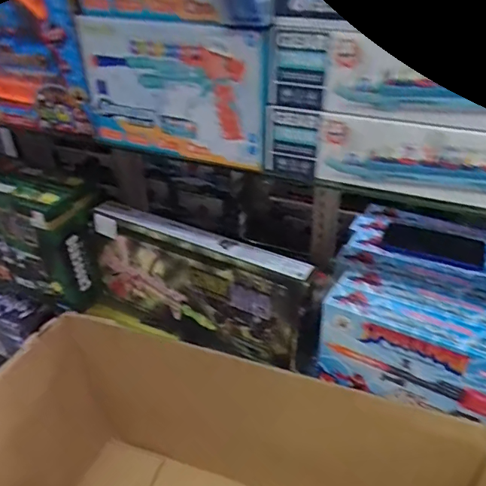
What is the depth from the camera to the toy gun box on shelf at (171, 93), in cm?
54.4
